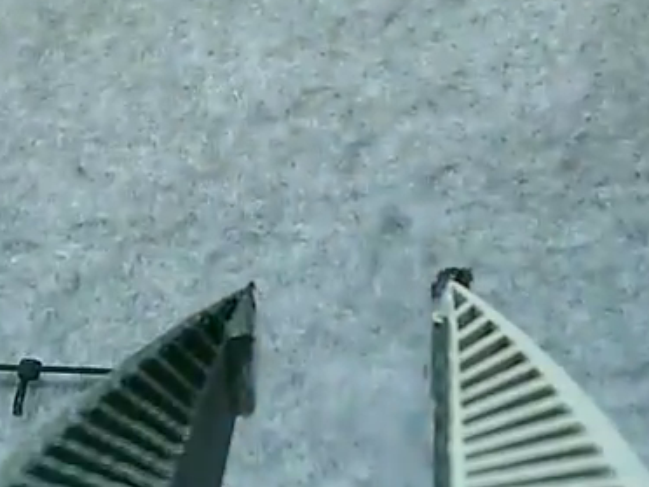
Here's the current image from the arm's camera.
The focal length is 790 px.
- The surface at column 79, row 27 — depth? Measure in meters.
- 0.248 m.
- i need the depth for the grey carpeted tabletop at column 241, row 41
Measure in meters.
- 0.232 m.
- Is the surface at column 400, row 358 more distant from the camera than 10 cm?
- Yes.
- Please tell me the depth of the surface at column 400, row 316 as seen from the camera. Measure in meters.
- 0.191 m.
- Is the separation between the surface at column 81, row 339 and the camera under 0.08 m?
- No.
